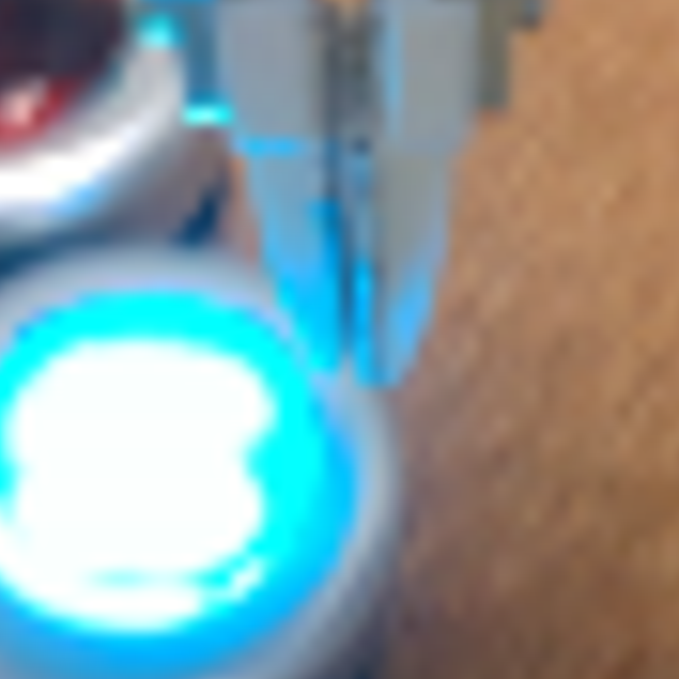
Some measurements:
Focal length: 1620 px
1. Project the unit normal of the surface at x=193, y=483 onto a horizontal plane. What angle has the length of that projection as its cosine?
About 81°
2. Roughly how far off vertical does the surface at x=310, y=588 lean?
About 64°
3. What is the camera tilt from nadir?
About 32°
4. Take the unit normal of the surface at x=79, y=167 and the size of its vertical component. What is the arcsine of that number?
About 59°
